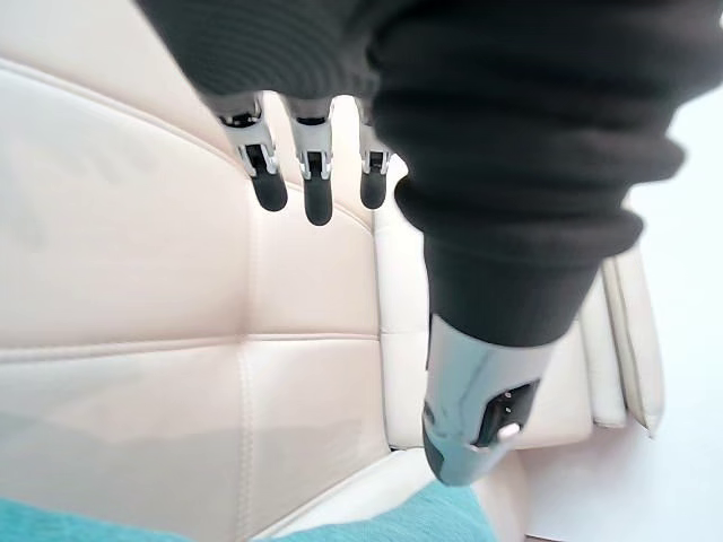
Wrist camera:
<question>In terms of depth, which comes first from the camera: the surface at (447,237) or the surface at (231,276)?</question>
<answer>The surface at (447,237) sits closer.</answer>
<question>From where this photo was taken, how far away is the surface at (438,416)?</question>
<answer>9.3 centimeters.</answer>
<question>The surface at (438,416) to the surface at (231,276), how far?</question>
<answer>The distance is about 28.8 centimeters.</answer>
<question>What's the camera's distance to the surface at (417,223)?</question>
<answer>The surface at (417,223) sits about 7.0 centimeters away.</answer>
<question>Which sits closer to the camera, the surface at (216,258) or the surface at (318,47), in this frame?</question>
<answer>the surface at (318,47)</answer>
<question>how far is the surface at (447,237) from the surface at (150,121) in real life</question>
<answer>Straight line: 31.3 centimeters.</answer>
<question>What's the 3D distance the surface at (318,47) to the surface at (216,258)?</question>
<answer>Straight line: 29.0 centimeters.</answer>
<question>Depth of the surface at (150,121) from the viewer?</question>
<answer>28.0 centimeters or so.</answer>
